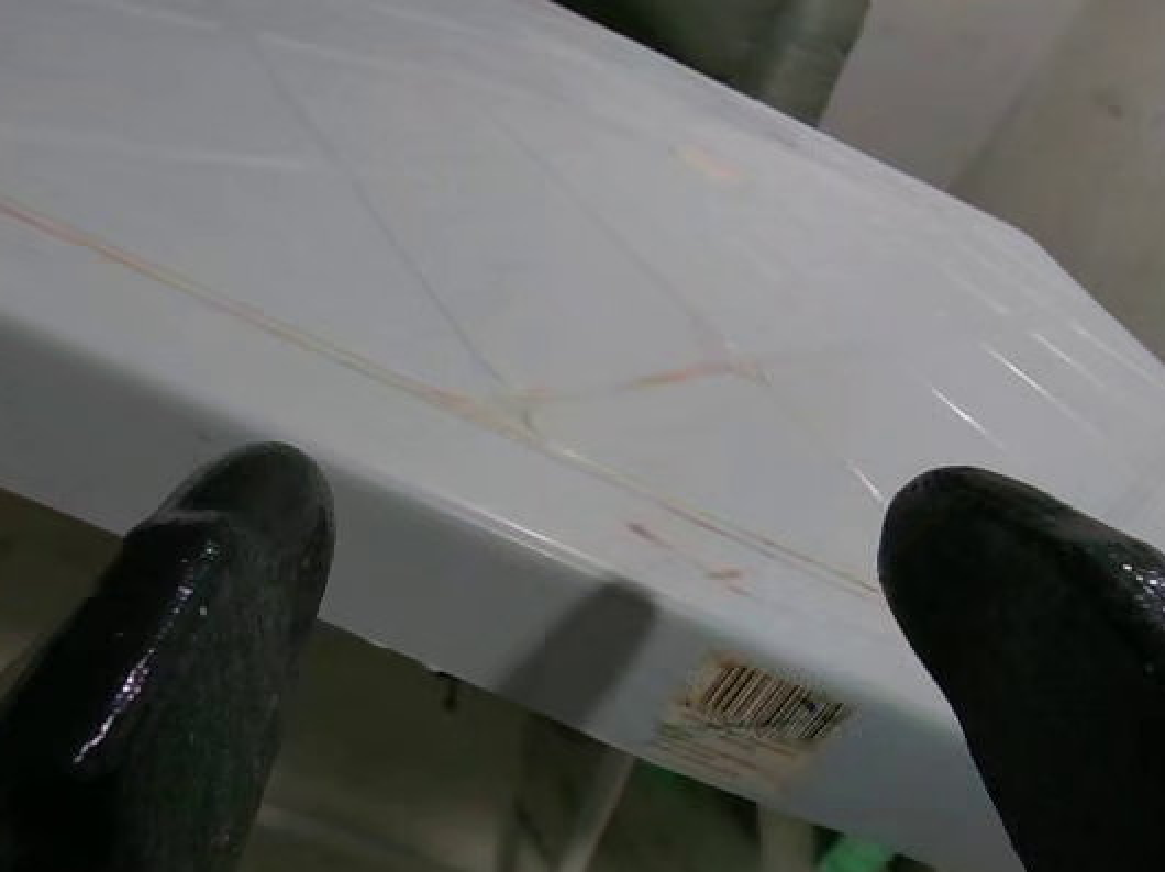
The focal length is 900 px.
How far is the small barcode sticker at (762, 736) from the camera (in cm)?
19.0
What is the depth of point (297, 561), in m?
0.088
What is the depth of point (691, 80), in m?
0.680
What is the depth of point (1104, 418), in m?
0.415
